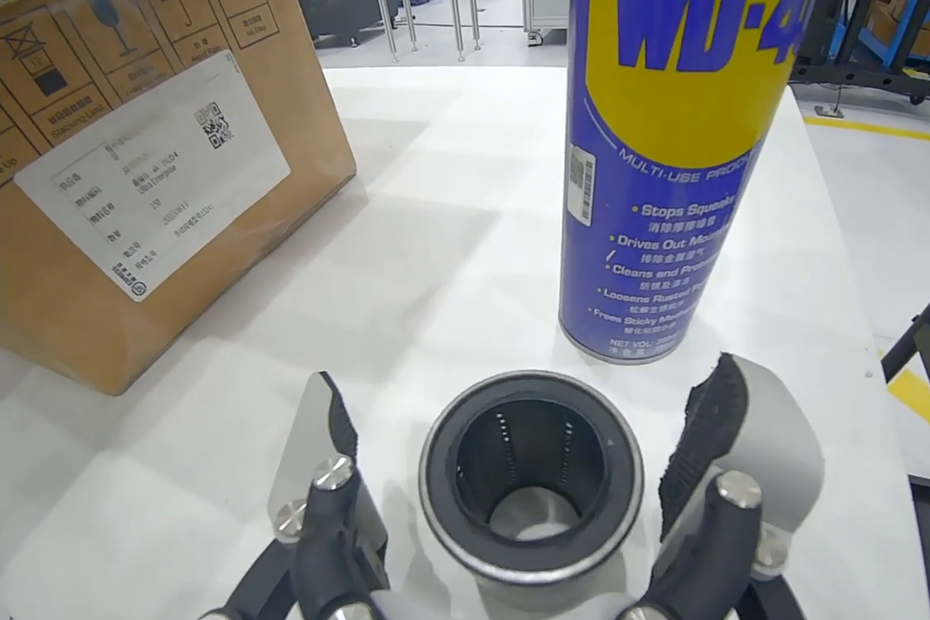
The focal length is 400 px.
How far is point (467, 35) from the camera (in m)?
3.128
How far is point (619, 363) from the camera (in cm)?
18.9
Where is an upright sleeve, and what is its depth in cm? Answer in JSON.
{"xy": [532, 481], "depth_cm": 15.4}
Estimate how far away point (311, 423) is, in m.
0.097
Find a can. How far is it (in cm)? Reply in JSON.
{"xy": [664, 187], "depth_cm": 11.8}
